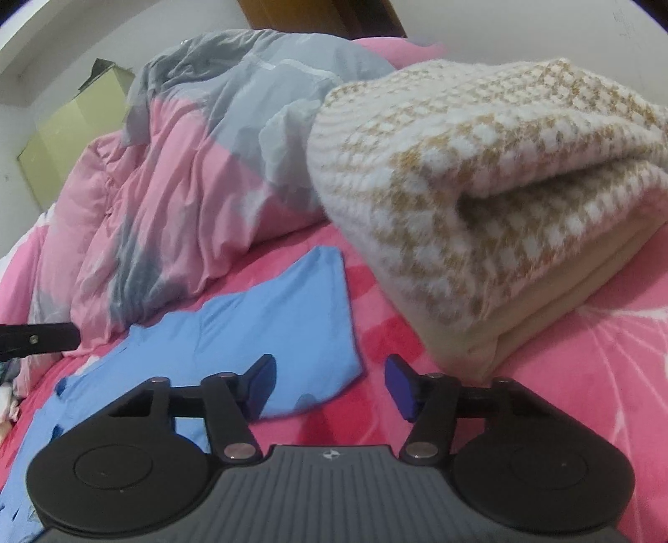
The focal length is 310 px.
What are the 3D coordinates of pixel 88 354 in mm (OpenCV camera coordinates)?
(-415, 116, 404)

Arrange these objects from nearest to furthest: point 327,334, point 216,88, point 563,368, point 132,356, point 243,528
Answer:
point 243,528 < point 563,368 < point 327,334 < point 132,356 < point 216,88

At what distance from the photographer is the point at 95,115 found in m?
1.401

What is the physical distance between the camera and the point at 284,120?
33.2 centimetres

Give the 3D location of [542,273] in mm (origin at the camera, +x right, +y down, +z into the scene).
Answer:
(84, -5, 105)

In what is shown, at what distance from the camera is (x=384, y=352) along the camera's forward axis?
0.180 meters

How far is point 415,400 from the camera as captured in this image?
88mm

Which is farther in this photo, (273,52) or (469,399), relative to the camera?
(273,52)

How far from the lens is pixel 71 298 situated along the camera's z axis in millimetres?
463

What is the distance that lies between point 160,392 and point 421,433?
0.073 m

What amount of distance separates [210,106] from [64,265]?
434mm

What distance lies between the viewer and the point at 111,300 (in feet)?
1.204

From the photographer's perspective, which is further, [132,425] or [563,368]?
[563,368]

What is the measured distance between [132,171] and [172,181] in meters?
0.255

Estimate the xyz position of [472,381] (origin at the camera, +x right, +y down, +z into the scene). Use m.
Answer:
(0.067, 0.045, 0.133)

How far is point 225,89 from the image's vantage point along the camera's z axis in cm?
41.6

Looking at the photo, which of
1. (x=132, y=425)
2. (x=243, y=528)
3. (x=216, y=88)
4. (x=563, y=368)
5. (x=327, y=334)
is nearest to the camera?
(x=243, y=528)

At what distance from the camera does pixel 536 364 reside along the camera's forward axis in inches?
4.65

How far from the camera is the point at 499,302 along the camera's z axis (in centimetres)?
11.1

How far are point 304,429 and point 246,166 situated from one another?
0.308 m

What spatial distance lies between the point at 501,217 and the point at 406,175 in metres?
0.040

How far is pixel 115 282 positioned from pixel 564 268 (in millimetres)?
485
